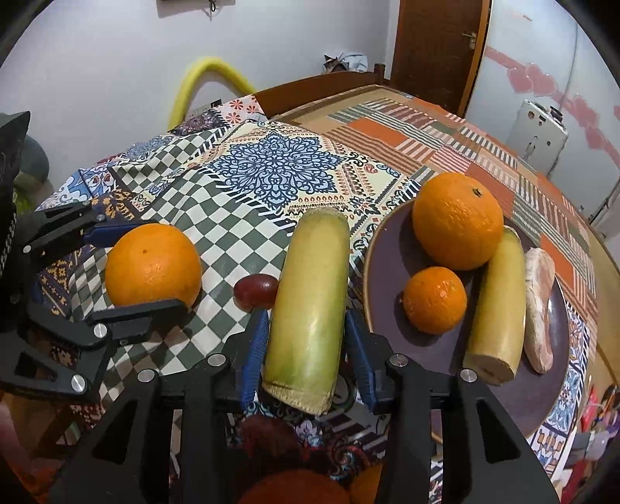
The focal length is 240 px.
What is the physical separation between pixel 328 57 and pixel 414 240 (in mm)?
1898

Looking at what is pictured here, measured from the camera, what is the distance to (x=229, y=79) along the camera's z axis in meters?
0.972

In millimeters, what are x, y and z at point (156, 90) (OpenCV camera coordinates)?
(-666, -764, 737)

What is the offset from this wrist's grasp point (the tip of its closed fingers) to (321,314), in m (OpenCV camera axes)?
(0.007, -0.011, -0.024)

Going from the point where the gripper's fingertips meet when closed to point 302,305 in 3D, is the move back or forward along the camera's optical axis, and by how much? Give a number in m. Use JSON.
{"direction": "back", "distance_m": 0.021}

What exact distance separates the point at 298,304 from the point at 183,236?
0.081 meters

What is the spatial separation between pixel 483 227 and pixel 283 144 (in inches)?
8.77

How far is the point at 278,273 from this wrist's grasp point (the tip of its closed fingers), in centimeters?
4.2

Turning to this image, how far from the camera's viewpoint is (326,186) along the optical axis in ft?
0.693

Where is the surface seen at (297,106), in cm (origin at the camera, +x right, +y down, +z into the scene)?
(-2.0, -52.7, 71.4)

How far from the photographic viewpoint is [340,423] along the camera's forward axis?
103mm

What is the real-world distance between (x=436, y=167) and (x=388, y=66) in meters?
2.339

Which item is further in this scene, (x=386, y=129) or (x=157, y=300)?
(x=386, y=129)

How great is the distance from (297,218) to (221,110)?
20.94 inches

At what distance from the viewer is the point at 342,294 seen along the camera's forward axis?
0.385 feet

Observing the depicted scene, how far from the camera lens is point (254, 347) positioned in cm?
8.7

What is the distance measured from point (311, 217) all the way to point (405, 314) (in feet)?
0.259

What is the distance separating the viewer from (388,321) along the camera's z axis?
120 millimetres

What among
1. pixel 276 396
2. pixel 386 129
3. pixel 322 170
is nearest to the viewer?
pixel 276 396

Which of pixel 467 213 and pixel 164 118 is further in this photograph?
pixel 164 118

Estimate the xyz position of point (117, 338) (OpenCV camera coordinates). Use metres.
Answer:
(-0.083, 0.036, 0.079)

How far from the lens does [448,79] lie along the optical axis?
4.987 feet

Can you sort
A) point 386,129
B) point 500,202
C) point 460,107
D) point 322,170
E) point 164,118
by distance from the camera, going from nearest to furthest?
point 322,170, point 500,202, point 386,129, point 164,118, point 460,107

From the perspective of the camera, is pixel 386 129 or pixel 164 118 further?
pixel 164 118

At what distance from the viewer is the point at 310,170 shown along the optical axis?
22.5 centimetres

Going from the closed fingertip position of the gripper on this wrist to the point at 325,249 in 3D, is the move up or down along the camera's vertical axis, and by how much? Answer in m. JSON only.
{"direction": "up", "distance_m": 0.041}

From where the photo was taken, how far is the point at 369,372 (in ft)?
0.237
